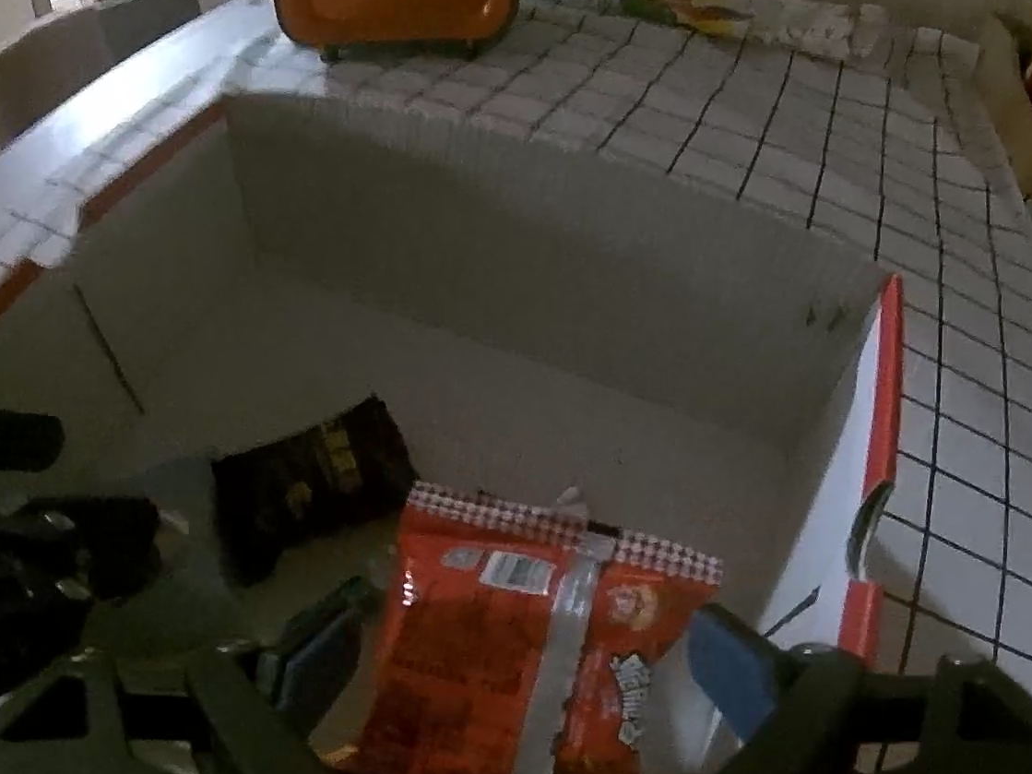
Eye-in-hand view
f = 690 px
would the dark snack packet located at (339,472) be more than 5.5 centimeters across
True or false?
false
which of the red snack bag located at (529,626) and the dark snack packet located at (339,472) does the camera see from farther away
dark snack packet
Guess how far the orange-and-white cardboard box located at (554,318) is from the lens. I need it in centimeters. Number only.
27.2
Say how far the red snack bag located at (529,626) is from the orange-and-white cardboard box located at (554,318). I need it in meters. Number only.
0.135
